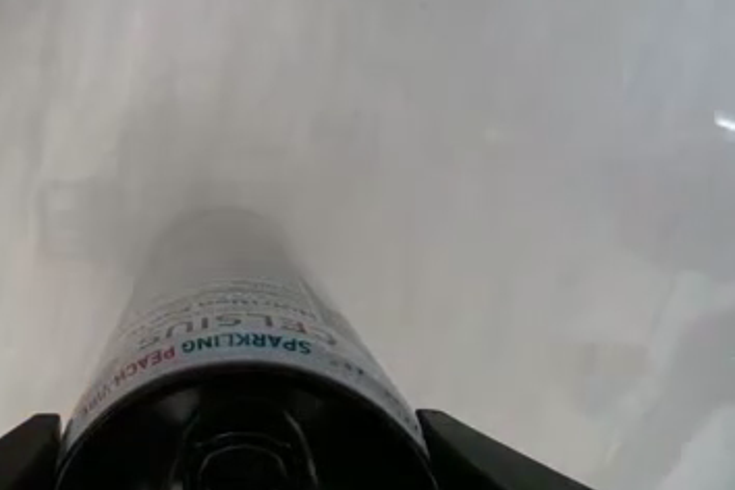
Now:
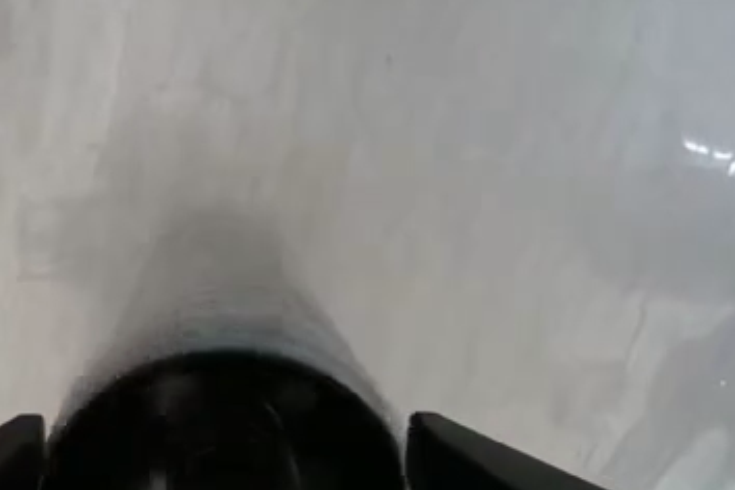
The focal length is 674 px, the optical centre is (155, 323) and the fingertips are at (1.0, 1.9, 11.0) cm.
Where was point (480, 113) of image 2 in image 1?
[501, 89]
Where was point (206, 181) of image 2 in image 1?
[220, 156]
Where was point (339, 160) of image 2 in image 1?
[353, 136]
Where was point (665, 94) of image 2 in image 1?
[697, 70]
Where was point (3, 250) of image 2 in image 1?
[26, 219]
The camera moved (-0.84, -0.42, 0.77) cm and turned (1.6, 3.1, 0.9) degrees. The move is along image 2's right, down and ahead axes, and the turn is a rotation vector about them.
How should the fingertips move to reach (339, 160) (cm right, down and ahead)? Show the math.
Match in image 1: (353, 136)
Lens distortion: small
Corrected for the turn = (353, 136) rotated by (-1.6, -3.1, -0.9) degrees = (310, 156)
Shift in x = 310 - 339 = -29 px
Pixels from centre = 310 - 155 = 155 px
Depth = (focal length * move right - pixels from centre * move ahead) / shift = (674 * (-0.84) - 155 * 0.77) / (-29) = (-566.16 - 119.35) / (-29) = -685.51 / (-29) = 23.6 cm
Right of the camera = (x - centre x) * depth / focal length = (339 - 155) * 23.6 / 674 = 6.4 cm
Down from the camera = (y - centre y) * depth / focal length = (160 - 323) * 23.6 / 674 = -5.7 cm
Offset = (right, down, depth) - fingertips = (6.4, -5.7, 23.6) - (1.0, 1.9, 11.0) = (5.4, -7.6, 12.6) cm
Between the fingers? no
